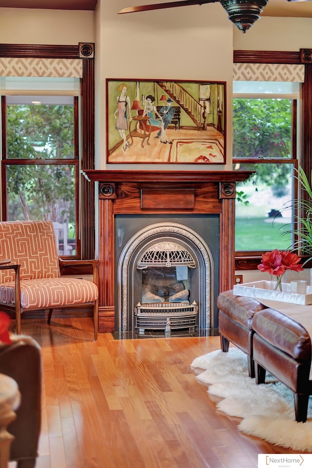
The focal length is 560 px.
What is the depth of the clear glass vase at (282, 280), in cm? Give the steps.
Edges: (286, 271), (272, 289)
True size ≈ 15.8 cm
Size in the image = √((286 - 272)² + (289 - 271)²) = 23 px
Distance = focal length × true size / size in the image = 560 × 15.8 / 23 = 384.7 cm
